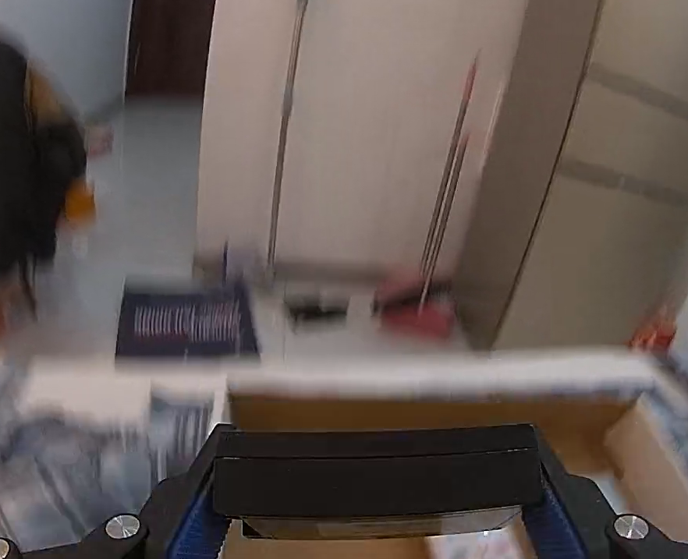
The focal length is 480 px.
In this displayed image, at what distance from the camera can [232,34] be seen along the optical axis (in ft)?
4.234

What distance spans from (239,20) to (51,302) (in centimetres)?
109.2

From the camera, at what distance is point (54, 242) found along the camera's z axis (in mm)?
1234

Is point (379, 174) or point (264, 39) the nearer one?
point (264, 39)

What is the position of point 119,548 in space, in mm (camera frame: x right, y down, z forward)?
(-37, 43, 63)

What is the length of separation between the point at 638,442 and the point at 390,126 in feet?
4.494

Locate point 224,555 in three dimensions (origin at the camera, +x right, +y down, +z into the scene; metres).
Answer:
(-0.053, 0.116, 0.175)

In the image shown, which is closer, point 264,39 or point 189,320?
point 264,39

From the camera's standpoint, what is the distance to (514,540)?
188mm

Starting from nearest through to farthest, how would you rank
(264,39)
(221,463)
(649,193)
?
(221,463)
(649,193)
(264,39)

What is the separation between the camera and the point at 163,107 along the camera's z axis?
3704mm

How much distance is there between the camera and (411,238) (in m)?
1.688

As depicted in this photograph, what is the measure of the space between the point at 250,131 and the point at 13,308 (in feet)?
3.215

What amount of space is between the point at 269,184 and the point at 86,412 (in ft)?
4.535

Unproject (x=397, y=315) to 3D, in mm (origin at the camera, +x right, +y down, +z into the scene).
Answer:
(176, 118, 1572)

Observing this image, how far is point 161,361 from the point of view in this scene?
127.9cm

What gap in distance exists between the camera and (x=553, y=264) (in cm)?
122.1

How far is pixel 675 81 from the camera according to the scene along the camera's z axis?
3.066ft

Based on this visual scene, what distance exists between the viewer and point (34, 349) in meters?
1.219

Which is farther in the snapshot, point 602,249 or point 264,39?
point 264,39

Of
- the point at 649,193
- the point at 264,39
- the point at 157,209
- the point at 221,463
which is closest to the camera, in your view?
the point at 221,463

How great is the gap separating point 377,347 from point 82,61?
2.862m

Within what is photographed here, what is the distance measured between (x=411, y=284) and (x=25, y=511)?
1.419m
